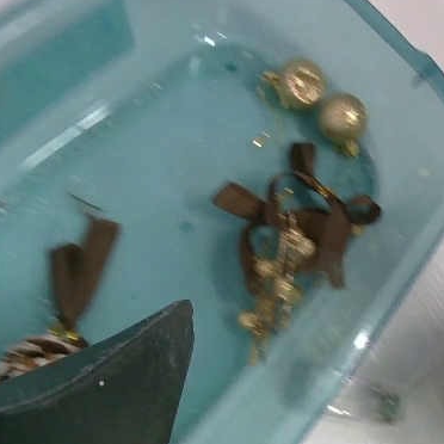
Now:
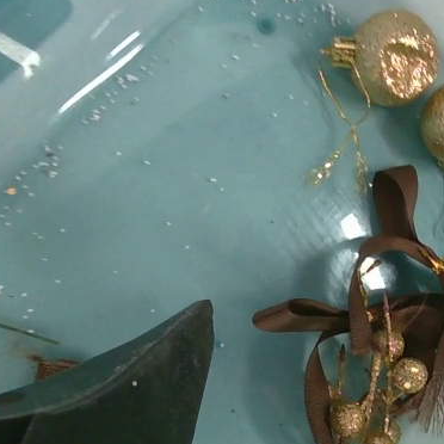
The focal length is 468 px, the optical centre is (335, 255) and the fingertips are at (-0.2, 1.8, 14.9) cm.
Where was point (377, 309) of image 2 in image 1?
[286, 212]
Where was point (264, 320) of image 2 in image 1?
[217, 197]
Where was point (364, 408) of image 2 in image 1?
[277, 266]
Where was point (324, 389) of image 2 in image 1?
[250, 254]
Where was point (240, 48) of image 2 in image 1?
[216, 77]
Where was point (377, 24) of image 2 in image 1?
[289, 64]
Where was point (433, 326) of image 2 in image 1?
[322, 226]
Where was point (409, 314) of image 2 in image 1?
[306, 216]
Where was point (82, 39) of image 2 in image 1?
[136, 63]
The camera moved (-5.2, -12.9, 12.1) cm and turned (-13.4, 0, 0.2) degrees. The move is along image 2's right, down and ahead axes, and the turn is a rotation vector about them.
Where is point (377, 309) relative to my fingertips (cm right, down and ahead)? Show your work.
In image 1: (286, 212)
Lens distortion: small
Without the rotation = (286, 212) rotated by (13.4, 0, -0.2) degrees = (283, 97)
Shift in y = 97 - 309 = -212 px
Pixels from centre = 97 - 255 = -158 px
Depth = (focal length × move down - pixels from centre × move ahead) / shift = (468 × (-12.9) - (-158) × 12.1) / (-212) = (-6037.2 - (-1911.8)) / (-212) = -4125.4 / (-212) = 19.5 cm
Right of the camera = (x - centre x) × depth / focal length = (377 - 335) × 19.5 / 468 = 1.8 cm
Down from the camera = (y - centre y) × depth / focal length = (309 - 255) × 19.5 / 468 = 2.2 cm
From the fingertips = (right, down, depth) - fingertips = (1.8, 2.2, 19.5) - (-0.2, 1.8, 14.9) = (2.0, 0.4, 4.6) cm
Between the fingers? no
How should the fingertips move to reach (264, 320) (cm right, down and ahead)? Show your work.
In image 1: (217, 197)
Lens distortion: small
Without the rotation = (217, 197) rotated by (13.4, 0, -0.2) degrees = (210, 81)
Shift in y = 81 - 320 = -239 px
Pixels from centre = 81 - 255 = -174 px
Depth = (focal length × move down - pixels from centre × move ahead) / shift = (468 × (-12.9) - (-174) × 12.1) / (-239) = (-6037.2 - (-2105.4)) / (-239) = -3931.8 / (-239) = 16.5 cm
Right of the camera = (x - centre x) × depth / focal length = (264 - 335) × 16.5 / 468 = -2.5 cm
Down from the camera = (y - centre y) × depth / focal length = (320 - 255) × 16.5 / 468 = 2.3 cm
From the fingertips = (right, down, depth) - fingertips = (-2.5, 2.3, 16.5) - (-0.2, 1.8, 14.9) = (-2.3, 0.5, 1.6) cm
Between the fingers? maybe
